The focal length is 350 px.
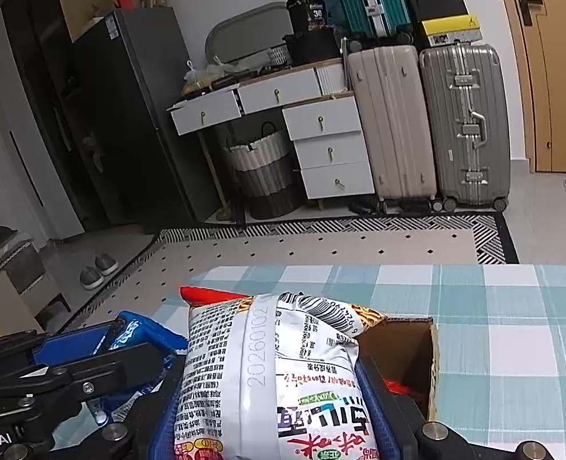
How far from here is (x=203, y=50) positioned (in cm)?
214.7

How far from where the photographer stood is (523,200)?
162.5 centimetres

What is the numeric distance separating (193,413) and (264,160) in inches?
82.10

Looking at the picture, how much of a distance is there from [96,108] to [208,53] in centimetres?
86.5

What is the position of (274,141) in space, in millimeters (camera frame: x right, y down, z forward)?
(-51, -537, 2098)

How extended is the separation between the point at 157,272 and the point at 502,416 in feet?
6.59

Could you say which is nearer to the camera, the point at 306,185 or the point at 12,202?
the point at 306,185

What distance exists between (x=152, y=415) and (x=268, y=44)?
7.322 ft

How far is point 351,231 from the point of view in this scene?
1.88 metres

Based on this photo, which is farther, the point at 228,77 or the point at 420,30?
the point at 228,77

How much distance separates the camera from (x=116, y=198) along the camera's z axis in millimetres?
2583

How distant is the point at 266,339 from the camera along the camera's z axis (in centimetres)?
10.3

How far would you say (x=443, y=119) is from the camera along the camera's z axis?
1579 millimetres

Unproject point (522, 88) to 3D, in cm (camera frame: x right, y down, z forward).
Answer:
(141.8, -90.1, 162.0)

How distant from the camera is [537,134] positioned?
1.70 m

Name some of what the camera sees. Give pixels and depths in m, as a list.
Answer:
- table [543,339]: 0.323 m
- white-and-silver snack bag [286,386]: 0.090 m
- box [422,350]: 0.276 m

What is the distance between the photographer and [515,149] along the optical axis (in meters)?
1.81
